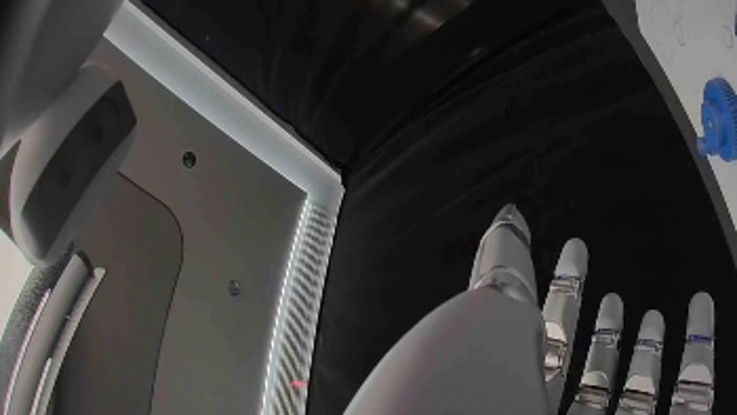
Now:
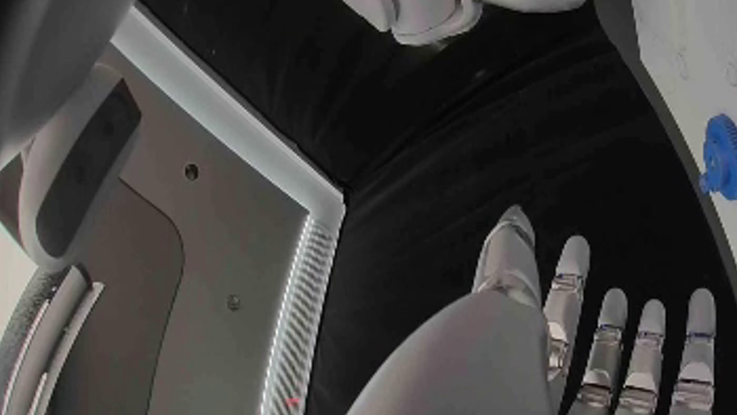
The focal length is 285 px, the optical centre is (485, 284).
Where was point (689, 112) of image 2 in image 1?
[686, 78]
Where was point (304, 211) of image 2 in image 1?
[302, 194]
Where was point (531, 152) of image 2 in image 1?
[530, 127]
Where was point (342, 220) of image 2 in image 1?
[340, 201]
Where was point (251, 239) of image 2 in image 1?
[250, 224]
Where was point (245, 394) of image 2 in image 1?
[247, 380]
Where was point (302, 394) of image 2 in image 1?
[304, 378]
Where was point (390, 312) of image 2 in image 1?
[391, 291]
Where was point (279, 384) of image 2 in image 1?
[281, 368]
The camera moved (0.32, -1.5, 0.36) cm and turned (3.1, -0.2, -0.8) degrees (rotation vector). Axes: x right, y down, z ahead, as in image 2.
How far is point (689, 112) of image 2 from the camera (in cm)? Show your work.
In image 1: (686, 78)
Lens distortion: too large to triangulate
Depth ≈ 23.0 cm
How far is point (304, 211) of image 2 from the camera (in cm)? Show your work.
In image 1: (302, 194)
Lens distortion: too large to triangulate
Depth ≈ 142.2 cm
